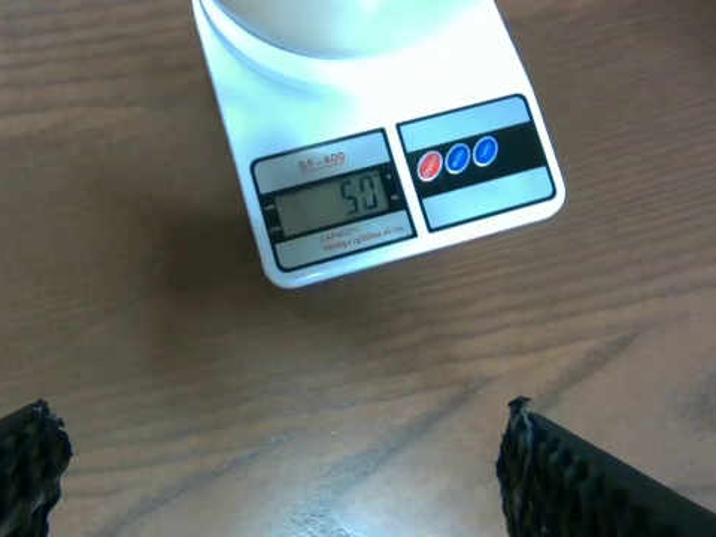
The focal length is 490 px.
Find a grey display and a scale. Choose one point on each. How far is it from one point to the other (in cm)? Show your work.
Grey display: pixel (348, 199), depth: about 22.7 cm
Scale: pixel (394, 155), depth: about 23.0 cm
Gap across the image: about 3.1 cm
Depth gap = 23.0 - 22.7 = 0.3 cm
Straight-line distance = sqrt(gap across the image^2 + depth gap^2) = sqrt(3.1^2 + 0.3^2) = 3.1 cm
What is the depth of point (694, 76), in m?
0.263
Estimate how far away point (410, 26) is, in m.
0.202
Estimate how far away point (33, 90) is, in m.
0.257
